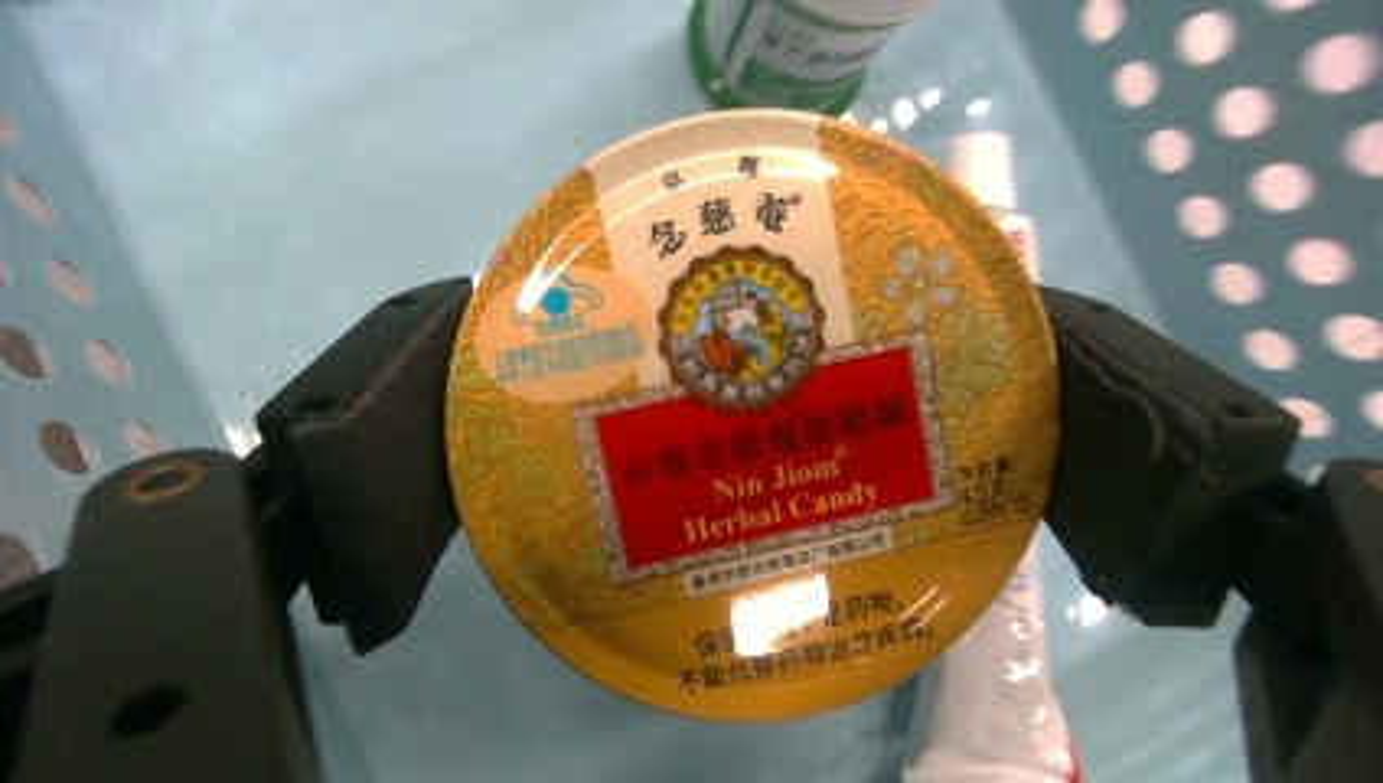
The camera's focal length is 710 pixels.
* **distance from camera to the round yellow candy tin at pixel (751, 386):** 0.08 meters
* **width across the round yellow candy tin at pixel (751, 386):** 0.07 meters
